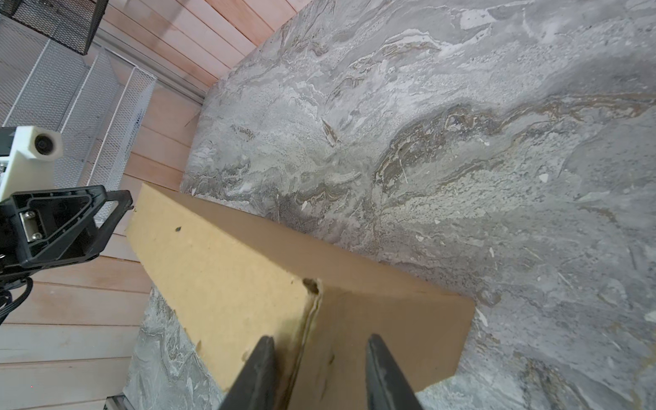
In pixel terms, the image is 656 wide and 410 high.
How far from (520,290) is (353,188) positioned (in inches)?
6.63

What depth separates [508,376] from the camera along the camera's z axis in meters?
0.184

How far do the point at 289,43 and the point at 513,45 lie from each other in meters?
0.390

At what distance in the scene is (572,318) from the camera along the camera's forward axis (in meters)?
0.171

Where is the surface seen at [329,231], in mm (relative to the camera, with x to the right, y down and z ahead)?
(0, 27, 317)

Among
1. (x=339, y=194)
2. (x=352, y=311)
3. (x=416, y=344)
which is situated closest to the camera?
(x=352, y=311)

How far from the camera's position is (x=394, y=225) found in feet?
0.867

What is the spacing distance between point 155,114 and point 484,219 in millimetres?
810

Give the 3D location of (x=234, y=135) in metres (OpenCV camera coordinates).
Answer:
(-0.189, -0.132, 0.557)

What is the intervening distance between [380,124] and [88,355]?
76.4 centimetres

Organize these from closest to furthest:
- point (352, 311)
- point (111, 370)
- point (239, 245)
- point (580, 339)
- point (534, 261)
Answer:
1. point (352, 311)
2. point (239, 245)
3. point (580, 339)
4. point (534, 261)
5. point (111, 370)

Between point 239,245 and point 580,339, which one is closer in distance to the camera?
point 239,245

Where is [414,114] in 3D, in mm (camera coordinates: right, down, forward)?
(86, -85, 281)

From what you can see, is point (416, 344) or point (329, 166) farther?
point (329, 166)

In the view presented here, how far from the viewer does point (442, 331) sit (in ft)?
0.544

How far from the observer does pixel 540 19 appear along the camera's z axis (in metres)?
0.224

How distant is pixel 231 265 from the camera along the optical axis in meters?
0.122

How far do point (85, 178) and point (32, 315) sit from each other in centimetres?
27.3

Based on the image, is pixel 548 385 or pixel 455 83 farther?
pixel 455 83

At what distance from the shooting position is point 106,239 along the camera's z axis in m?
0.307

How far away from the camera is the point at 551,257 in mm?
184

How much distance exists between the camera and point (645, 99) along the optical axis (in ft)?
0.568

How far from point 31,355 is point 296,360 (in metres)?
0.779
